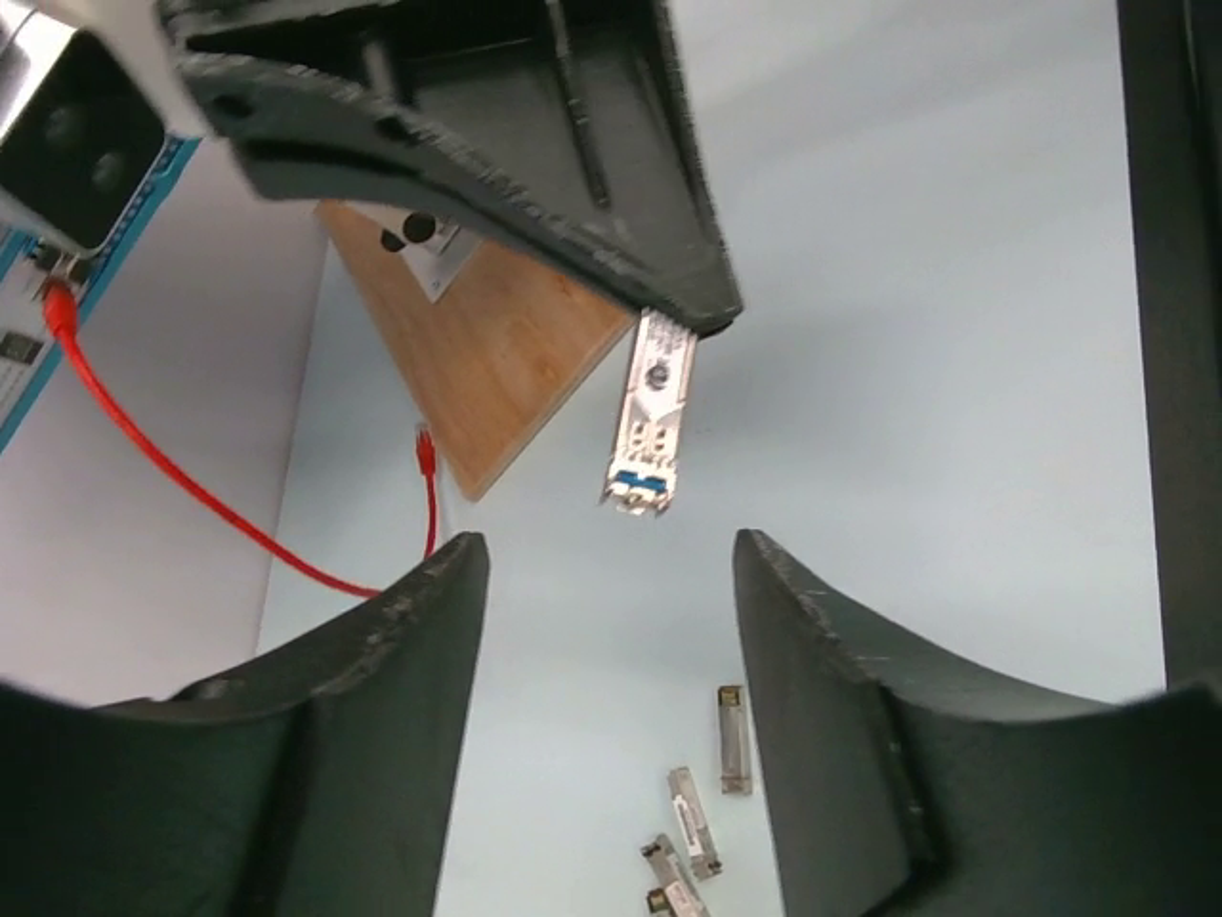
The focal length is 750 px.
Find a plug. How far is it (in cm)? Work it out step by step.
Position in the image: (646, 421)
Opposite edges: (633, 513), (673, 324)
Span in pixels = √((673 − 633)² + (513 − 324)²) = 193 px
Real span ≈ 4.6 cm
Distance from the camera = focal length × real span ÷ span in pixels = 750 × 4.6 ÷ 193 = 17.9 cm
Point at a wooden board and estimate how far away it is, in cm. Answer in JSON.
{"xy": [487, 363], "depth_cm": 57.4}
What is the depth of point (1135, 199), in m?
0.352
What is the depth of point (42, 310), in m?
0.342
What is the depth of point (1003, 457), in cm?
36.1
